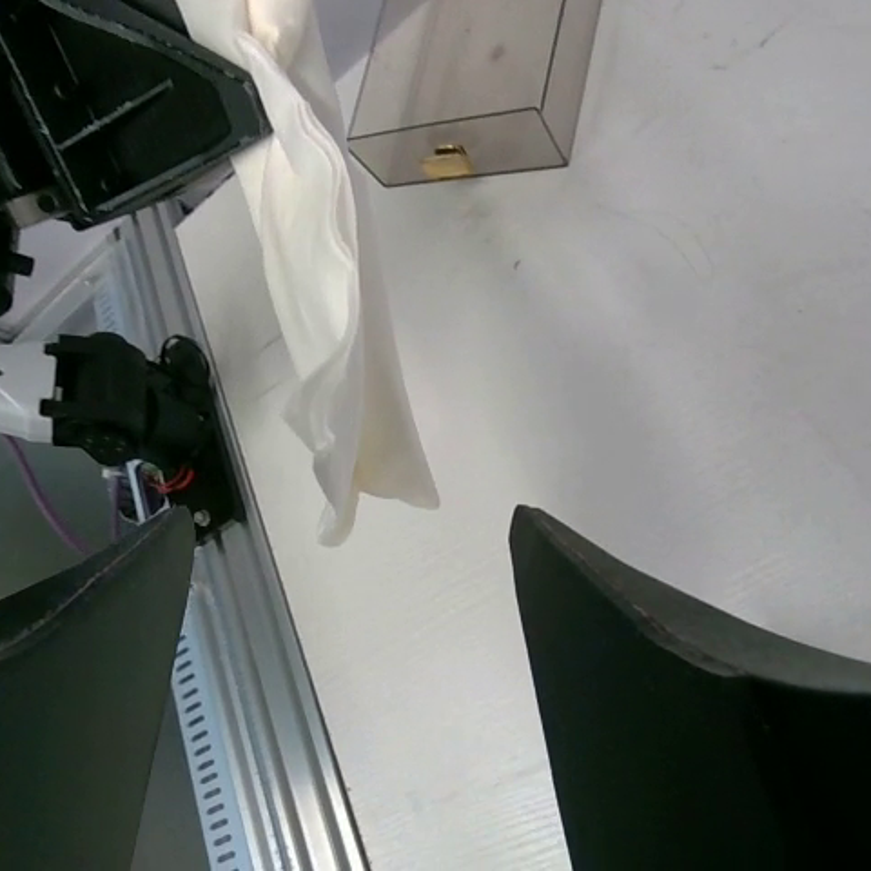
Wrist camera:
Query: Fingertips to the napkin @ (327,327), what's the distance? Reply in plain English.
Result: The Euclidean distance from the gripper fingertips to the napkin @ (327,327) is 6.8 cm.
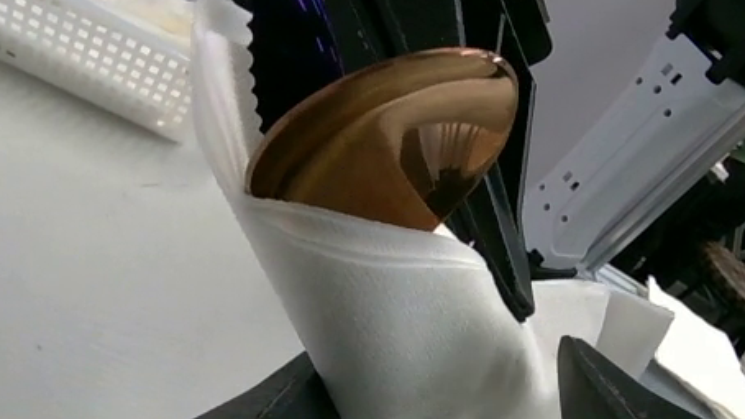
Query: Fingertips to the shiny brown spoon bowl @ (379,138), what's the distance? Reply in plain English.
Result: The Euclidean distance from the gripper fingertips to the shiny brown spoon bowl @ (379,138) is 6.2 cm.
